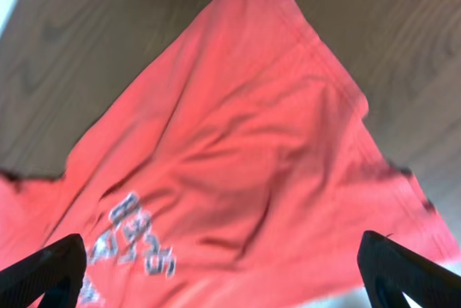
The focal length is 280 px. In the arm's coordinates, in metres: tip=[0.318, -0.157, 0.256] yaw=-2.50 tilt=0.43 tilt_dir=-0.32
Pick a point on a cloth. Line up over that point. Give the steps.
Cloth: pixel (226, 187)
Spot straight below the gripper: (273, 164)
Offset right in the picture ≈ -0.061 m
Offset up in the picture ≈ -0.033 m
Picture right, in the arm's axes = (cos(yaw), sin(yaw)) = (cos(-2.50), sin(-2.50)) = (-0.801, -0.598)
Picture up, in the arm's axes = (-sin(yaw), cos(yaw)) = (0.598, -0.801)
Move = offset right * picture right + offset up * picture up = -0.061 * (-0.801, -0.598) + (-0.033) * (0.598, -0.801) = (0.029, 0.063) m
Target = tip + move = (0.318, -0.157) + (0.029, 0.063) = (0.347, -0.094) m
Distance to move = sqrt(0.029^2 + 0.063^2) = 0.069 m
Already lined up (within 0.02 m)? 0.069 >= 0.02, so no
